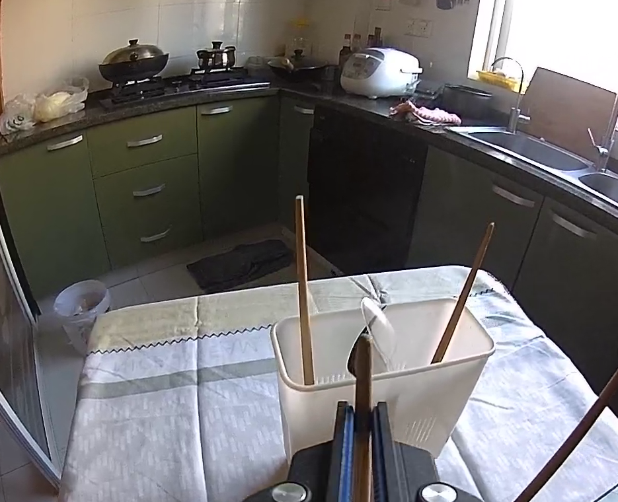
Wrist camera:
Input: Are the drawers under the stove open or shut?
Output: The drawers under the stove are shut.
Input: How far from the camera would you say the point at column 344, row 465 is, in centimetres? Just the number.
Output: 8.3
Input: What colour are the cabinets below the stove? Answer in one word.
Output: Green
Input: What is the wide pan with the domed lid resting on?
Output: The wide pan with the domed lid is resting on the stove.
